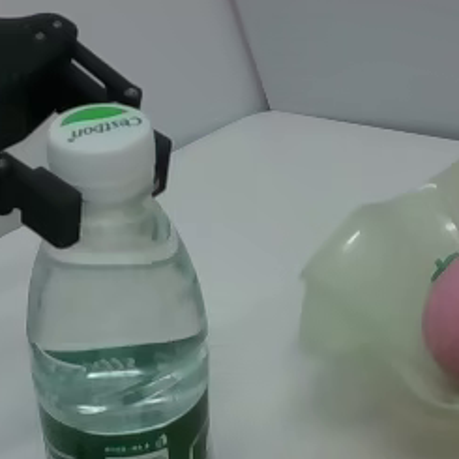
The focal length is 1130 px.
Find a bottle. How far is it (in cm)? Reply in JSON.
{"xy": [117, 311], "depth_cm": 36.0}
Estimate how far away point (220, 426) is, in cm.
50.5
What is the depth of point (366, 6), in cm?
73.9
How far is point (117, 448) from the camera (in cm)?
37.4
